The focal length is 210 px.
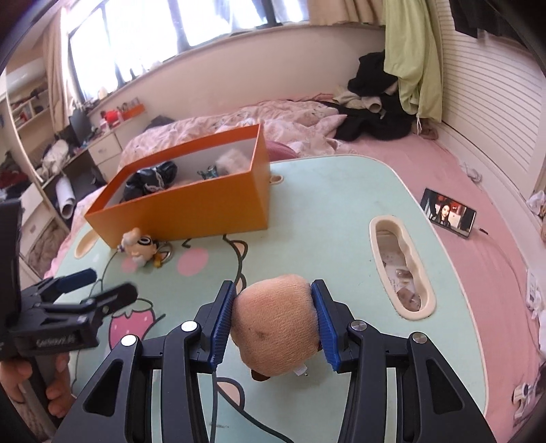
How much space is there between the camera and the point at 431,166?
0.566 meters

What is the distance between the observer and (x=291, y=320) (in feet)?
0.298

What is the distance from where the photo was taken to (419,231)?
0.168m

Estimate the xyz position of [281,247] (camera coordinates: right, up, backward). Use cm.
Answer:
(1.0, -1.5, -19.4)

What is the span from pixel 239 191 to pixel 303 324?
4.82 inches

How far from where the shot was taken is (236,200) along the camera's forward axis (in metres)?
0.184

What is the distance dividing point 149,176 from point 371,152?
2.335ft

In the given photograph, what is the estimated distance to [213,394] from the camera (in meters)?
0.110

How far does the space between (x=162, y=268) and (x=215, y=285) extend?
73 mm

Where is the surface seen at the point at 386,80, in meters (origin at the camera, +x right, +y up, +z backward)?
(0.613, 0.802, -0.776)

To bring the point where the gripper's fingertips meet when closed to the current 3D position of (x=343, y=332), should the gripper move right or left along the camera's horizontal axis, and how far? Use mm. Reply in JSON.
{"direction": "right", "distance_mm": 27}

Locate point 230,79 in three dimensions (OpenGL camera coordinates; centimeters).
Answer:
(-26.9, 101.5, -112.1)

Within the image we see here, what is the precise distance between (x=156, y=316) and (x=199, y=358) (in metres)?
0.134

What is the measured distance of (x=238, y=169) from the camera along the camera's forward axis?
0.802 ft

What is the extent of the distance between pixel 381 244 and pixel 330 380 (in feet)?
0.432

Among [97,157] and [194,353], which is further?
[97,157]

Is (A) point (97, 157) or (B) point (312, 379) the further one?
(A) point (97, 157)

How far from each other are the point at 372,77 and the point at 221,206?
120.0cm

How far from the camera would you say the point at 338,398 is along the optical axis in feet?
0.314

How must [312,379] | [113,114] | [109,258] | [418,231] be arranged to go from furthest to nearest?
1. [113,114]
2. [109,258]
3. [418,231]
4. [312,379]

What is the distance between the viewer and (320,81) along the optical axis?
3.587ft

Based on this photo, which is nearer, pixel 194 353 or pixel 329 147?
pixel 194 353

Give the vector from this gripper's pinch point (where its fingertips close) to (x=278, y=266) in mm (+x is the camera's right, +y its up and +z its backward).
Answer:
(5, 6, -50)

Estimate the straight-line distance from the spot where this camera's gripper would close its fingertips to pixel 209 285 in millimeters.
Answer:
76

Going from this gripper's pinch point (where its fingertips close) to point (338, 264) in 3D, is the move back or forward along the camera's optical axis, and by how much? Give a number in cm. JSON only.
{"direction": "forward", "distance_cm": 3.9}

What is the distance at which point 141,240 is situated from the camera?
0.650 ft

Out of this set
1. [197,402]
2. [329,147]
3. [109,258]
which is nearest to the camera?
[197,402]
